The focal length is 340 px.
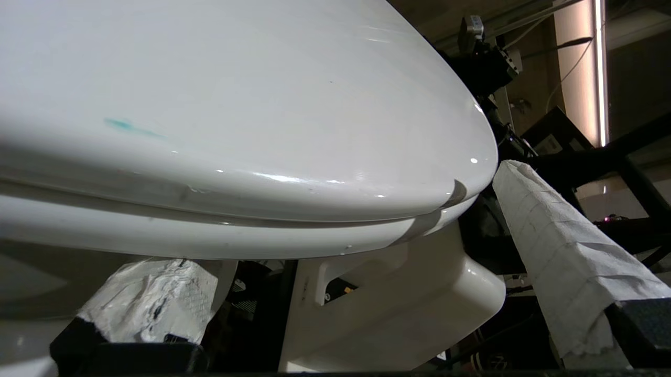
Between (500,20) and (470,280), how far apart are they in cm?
105.0

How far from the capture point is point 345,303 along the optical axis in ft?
1.126

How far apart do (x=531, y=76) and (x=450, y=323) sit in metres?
1.440

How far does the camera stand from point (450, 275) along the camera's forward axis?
0.844 feet

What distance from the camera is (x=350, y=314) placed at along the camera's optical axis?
33.1cm

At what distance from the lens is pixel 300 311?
1.299ft

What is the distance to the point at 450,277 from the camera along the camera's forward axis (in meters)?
0.257

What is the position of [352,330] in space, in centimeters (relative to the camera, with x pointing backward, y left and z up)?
(-32.1, -1.4, -13.1)

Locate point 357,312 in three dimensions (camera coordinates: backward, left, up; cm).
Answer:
(-32.4, -2.0, -11.5)

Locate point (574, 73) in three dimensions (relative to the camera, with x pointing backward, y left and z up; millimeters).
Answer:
(-1352, -947, 472)

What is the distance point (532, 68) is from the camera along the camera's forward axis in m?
1.371

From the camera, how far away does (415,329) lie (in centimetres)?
29.5

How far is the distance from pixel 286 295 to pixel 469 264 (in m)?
0.246

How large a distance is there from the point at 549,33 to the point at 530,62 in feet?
0.377

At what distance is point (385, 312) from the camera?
29.7cm

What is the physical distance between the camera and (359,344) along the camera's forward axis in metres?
0.329

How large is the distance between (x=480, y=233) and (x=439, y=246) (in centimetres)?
3.4
